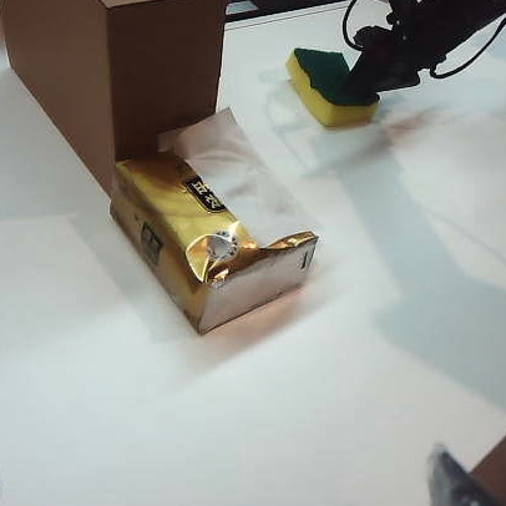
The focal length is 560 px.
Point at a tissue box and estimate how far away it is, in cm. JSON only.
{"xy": [218, 274], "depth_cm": 37.0}
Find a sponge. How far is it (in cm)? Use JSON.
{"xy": [318, 72], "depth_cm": 63.3}
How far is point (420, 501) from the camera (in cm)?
34.8
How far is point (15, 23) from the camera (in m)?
0.51
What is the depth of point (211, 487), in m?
0.33
